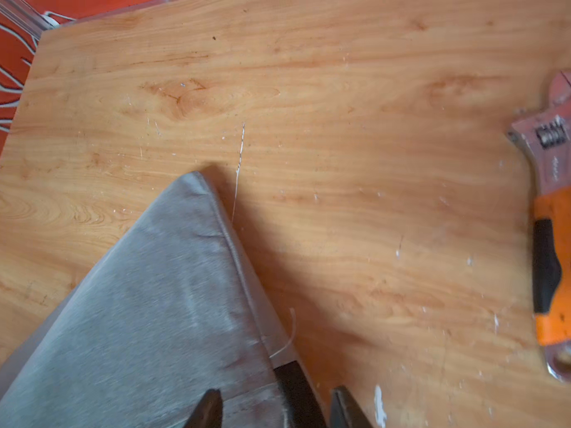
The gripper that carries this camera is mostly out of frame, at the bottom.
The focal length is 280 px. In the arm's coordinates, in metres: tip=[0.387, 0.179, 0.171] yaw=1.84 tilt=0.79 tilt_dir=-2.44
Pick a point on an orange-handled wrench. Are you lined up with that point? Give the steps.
Orange-handled wrench: at (559, 225)
Going straight down, the gripper lands at: (351, 354)
Gap right in the picture ≈ 0.143 m
Gap up in the picture ≈ 0.085 m
Picture right, in the arm's axes = (cos(yaw), sin(yaw)) = (cos(1.84), sin(1.84)) = (-0.266, 0.964)
Picture up, in the arm's axes = (-sin(yaw), cos(yaw)) = (-0.964, -0.266)
Move = gap right × picture right + gap up × picture up = 0.143 × (-0.266, 0.964) + 0.085 × (-0.964, -0.266) = (-0.120, 0.115) m
Target = tip + move = (0.387, 0.179) + (-0.120, 0.115) = (0.267, 0.294) m
Length of the move = √((-0.120)² + 0.115²) = 0.166 m
Lined up (within 0.02 m)? 0.166 ≥ 0.02, so no
